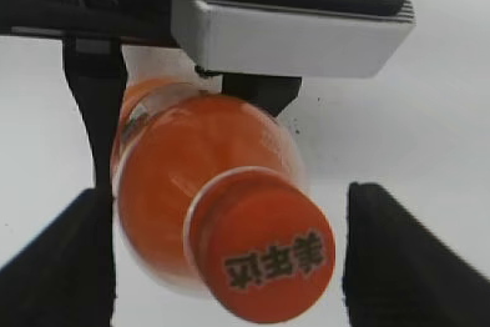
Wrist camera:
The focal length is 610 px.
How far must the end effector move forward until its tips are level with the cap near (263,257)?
2.5 cm.
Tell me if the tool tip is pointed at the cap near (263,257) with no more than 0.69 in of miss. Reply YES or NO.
NO.
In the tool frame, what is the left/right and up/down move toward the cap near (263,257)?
Right by 0.8 cm, down by 2.7 cm.
